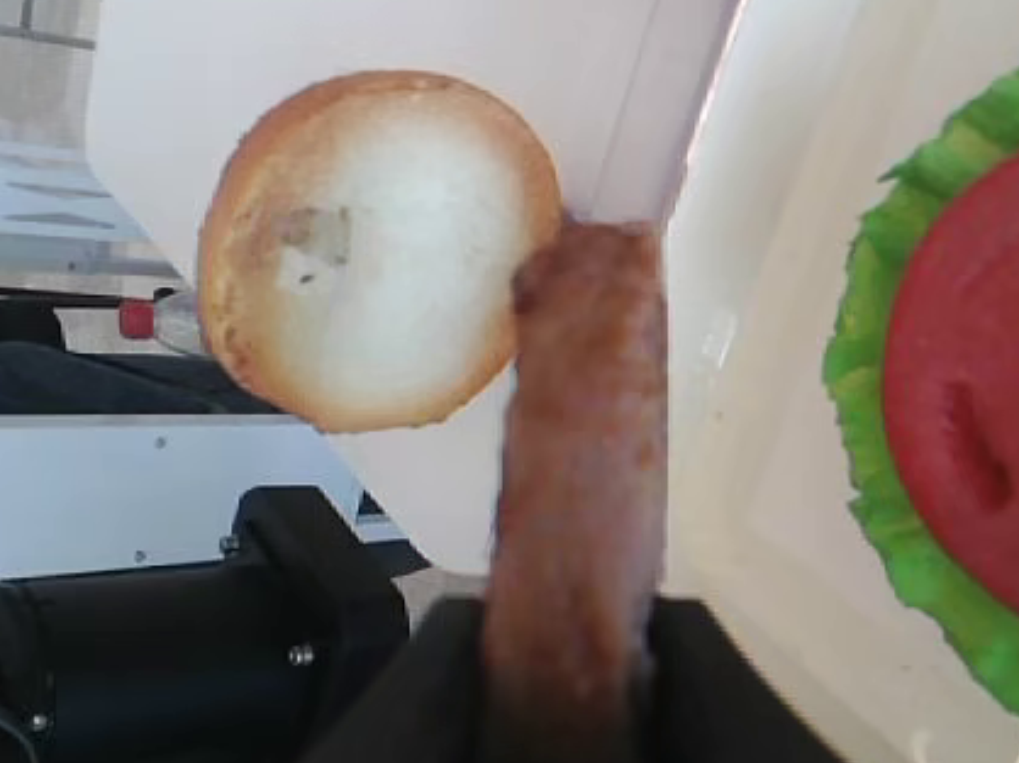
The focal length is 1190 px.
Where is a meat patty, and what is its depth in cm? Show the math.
Location: (581, 505)
Opposite edges: (486, 627), (644, 632)
Size in the image = √((644 - 486)² + (632 - 627)²) = 158 px
Real size ≈ 1.4 cm
Depth = focal length · real size / size in the image = 1190 · 1.4 / 158 = 10.5 cm
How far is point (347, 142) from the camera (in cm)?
27.4
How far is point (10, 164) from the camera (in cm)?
113.7
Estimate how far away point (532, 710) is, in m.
0.10
